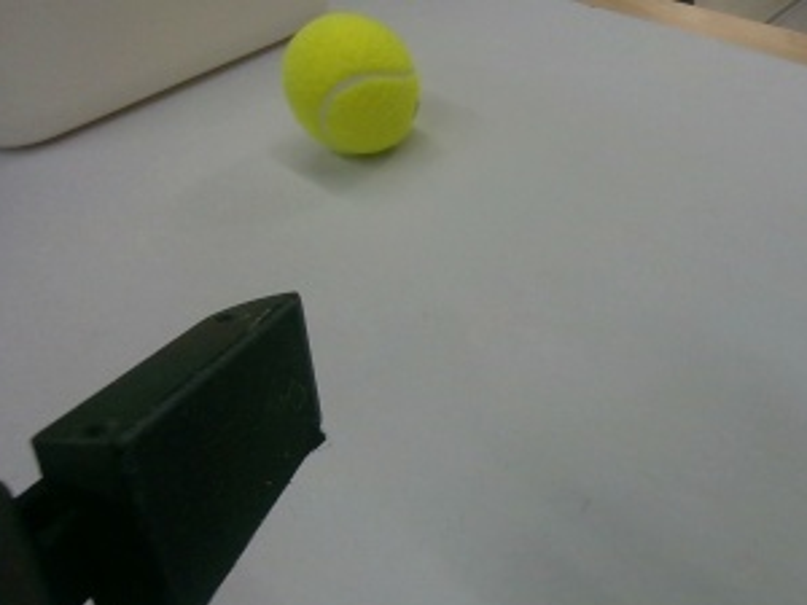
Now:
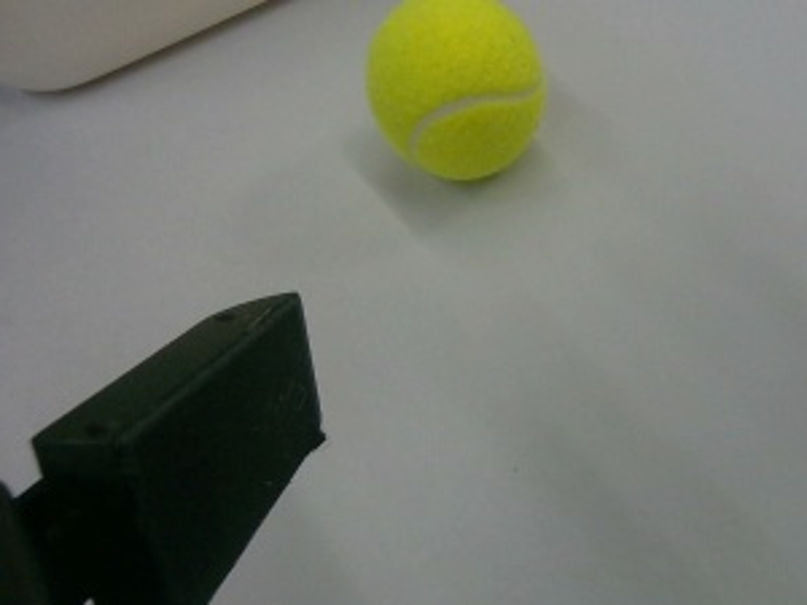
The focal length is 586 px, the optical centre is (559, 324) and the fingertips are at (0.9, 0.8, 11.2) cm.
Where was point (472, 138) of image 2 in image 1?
[366, 107]
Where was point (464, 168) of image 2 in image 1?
[364, 138]
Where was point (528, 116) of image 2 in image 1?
[408, 93]
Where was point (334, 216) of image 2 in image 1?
[266, 194]
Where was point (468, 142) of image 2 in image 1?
[364, 111]
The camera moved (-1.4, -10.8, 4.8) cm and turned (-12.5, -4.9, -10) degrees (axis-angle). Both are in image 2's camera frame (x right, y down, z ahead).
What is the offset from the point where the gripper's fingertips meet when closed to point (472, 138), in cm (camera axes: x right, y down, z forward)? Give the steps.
Same point in image 1: (366, 107)
Lens distortion: small
Without the rotation = (366, 107) rotated by (12.5, 4.9, 10) degrees = (456, -77)
Disparity in y = -77 - 138 = -215 px
Pixels from centre = -77 - 324 = -401 px
Depth = (focal length × move down - pixels from centre × move ahead) / disparity = (586 × (-10.8) - (-401) × 4.8) / (-215) = (-6328.8 - (-1924.8)) / (-215) = -4404 / (-215) = 20.5 cm
Right of the camera = (x - centre x) × depth / focal length = (472 - 559) × 20.5 / 586 = -3.0 cm
Down from the camera = (y - centre y) × depth / focal length = (138 - 324) × 20.5 / 586 = -6.5 cm
From the fingertips = (right, down, depth) - fingertips = (-3.0, -6.5, 20.5) - (0.9, 0.8, 11.2) = (-3.9, -7.3, 9.3) cm
If I closed now, would that point be between the fingertips? no
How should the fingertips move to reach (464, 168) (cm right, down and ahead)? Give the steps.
Same point in image 1: (364, 138)
Lens distortion: small
Without the rotation = (364, 138) rotated by (12.5, 4.9, 10) degrees = (450, -40)
Disparity in y = -40 - 168 = -208 px
Pixels from centre = -40 - 324 = -364 px
Depth = (focal length × move down - pixels from centre × move ahead) / disparity = (586 × (-10.8) - (-364) × 4.8) / (-208) = (-6328.8 - (-1747.2)) / (-208) = -4581.6 / (-208) = 22.0 cm
Right of the camera = (x - centre x) × depth / focal length = (464 - 559) × 22.0 / 586 = -3.6 cm
Down from the camera = (y - centre y) × depth / focal length = (168 - 324) × 22.0 / 586 = -5.9 cm
From the fingertips = (right, down, depth) - fingertips = (-3.6, -5.9, 22.0) - (0.9, 0.8, 11.2) = (-4.5, -6.7, 10.8) cm
If I closed now, would that point be between the fingertips? no
